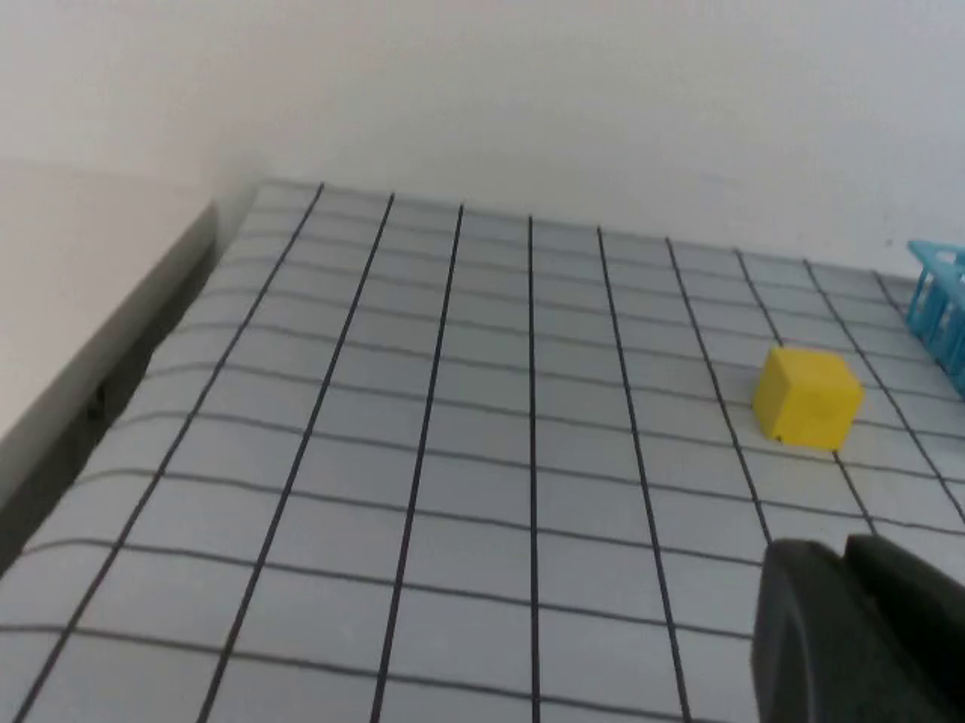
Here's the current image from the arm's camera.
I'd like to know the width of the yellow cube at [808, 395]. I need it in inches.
A gripper closing on the yellow cube at [808, 395] needs an opening of about 1.9 in.
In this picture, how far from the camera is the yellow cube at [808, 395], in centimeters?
The yellow cube at [808, 395] appears at a camera distance of 43.2 cm.
